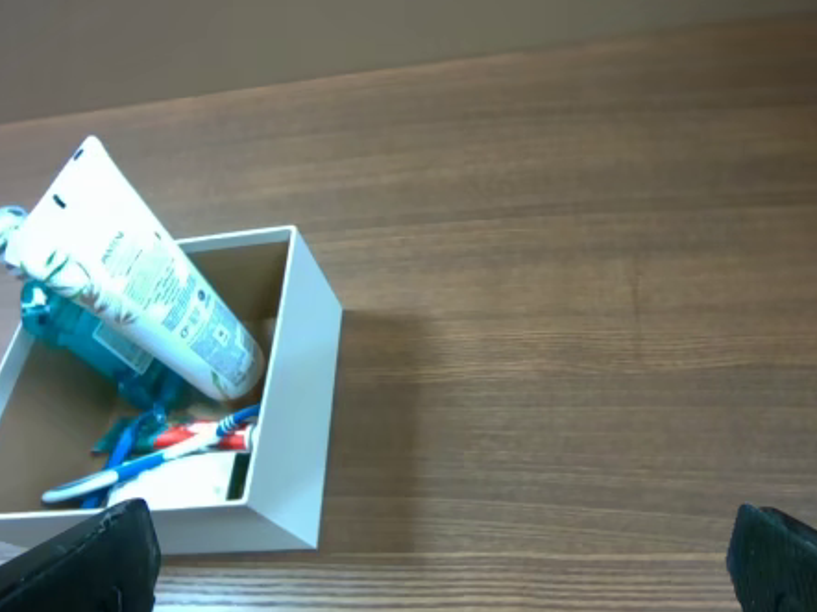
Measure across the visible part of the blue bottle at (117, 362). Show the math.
Real span ≈ 13.6 cm
Edge pixels: (21, 294), (178, 406)
Apparent span = sqrt((178 - 21)^2 + (406 - 294)^2) = 193 px
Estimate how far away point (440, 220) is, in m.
0.519
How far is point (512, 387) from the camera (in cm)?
42.1
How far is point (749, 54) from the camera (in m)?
0.574
